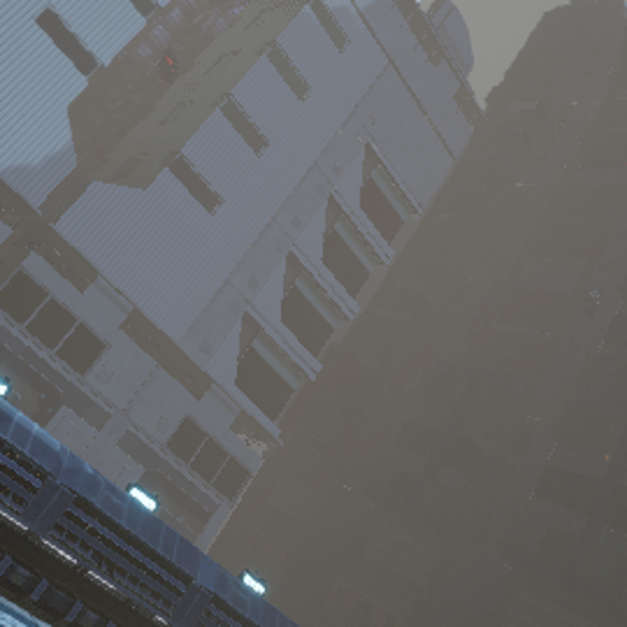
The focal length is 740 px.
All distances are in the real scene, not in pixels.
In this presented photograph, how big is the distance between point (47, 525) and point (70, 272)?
1118 inches

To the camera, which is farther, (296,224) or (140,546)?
(296,224)

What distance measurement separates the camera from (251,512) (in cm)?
6606

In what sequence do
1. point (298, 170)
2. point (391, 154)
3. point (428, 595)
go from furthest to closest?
point (391, 154) → point (298, 170) → point (428, 595)

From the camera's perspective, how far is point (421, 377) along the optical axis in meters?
65.4

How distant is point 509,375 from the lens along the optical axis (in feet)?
198

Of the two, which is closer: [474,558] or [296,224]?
[474,558]

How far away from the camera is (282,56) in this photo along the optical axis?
54.6 m

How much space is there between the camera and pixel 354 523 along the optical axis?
59.7m

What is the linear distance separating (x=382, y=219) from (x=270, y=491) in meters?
25.3

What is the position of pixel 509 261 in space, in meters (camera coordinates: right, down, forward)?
(17.69, -5.21, 68.19)

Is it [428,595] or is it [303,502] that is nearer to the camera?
[428,595]

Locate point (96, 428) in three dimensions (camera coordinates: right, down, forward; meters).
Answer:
(-14.09, 7.05, 48.87)

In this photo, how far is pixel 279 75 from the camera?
54295 mm

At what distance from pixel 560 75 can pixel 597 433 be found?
44.6 m

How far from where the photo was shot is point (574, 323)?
196 ft

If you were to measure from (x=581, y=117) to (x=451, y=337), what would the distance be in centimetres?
2836

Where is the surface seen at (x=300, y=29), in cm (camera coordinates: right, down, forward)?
(-102, -2221, 5499)

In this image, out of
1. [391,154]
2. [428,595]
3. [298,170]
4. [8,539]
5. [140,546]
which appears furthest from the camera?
[391,154]

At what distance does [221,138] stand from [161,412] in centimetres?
1951

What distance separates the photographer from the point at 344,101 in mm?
58784

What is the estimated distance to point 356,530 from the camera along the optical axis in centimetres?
5917

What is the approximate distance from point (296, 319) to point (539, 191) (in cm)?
2904
